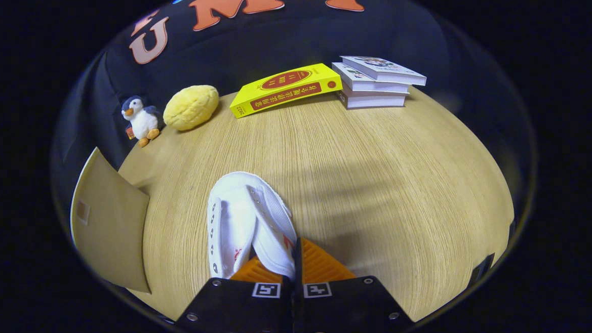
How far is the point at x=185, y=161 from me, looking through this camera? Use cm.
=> approximately 29.5 cm
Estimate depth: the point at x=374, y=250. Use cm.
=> approximately 14.0 cm
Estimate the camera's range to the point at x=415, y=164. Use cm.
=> approximately 20.7 cm
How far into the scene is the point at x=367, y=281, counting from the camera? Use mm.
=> approximately 63 mm
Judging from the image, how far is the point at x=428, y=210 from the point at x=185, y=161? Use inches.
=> approximately 17.0 in
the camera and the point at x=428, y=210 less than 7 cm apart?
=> no
